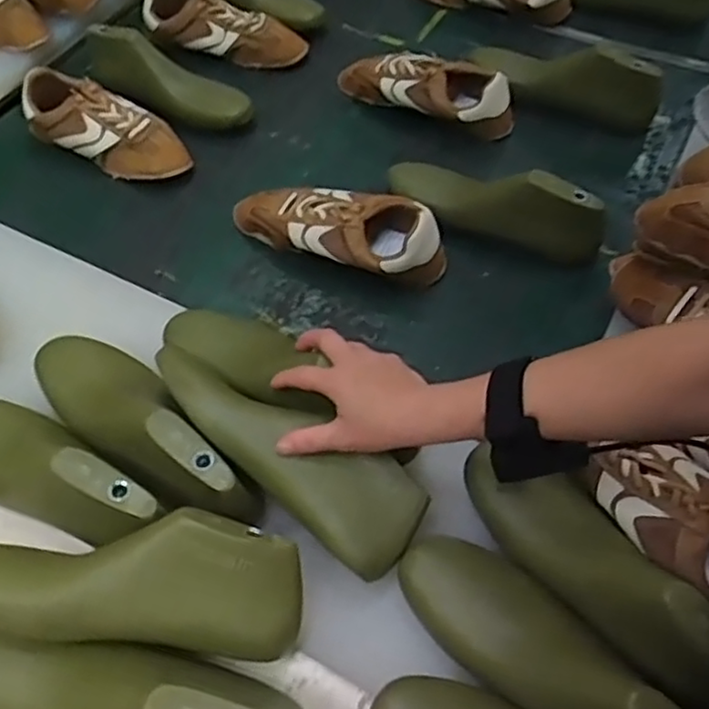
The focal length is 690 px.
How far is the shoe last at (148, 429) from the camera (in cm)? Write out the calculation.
Opposite edges: (41, 346), (259, 520)
Physical size across the view ≈ 23.0 cm
Apparent size = sqrt((259 - 41)^2 + (520 - 346)^2) = 279 px
Depth = focal length * physical size / apparent size = 690 * 23.0 / 279 = 56.9 cm
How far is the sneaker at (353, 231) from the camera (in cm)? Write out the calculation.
Opposite edges: (235, 205), (446, 262)
Physical size across the view ≈ 25.3 cm
Apparent size = sqrt((446 - 235)^2 + (262 - 205)^2) = 219 px
Depth = focal length * physical size / apparent size = 690 * 25.3 / 219 = 79.7 cm
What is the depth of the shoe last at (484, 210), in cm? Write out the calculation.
Opposite edges: (389, 167), (603, 238)
Physical size across the view ≈ 26.4 cm
Apparent size = sqrt((603 - 389)^2 + (238 - 167)^2) = 225 px
Depth = focal length * physical size / apparent size = 690 * 26.4 / 225 = 81.0 cm
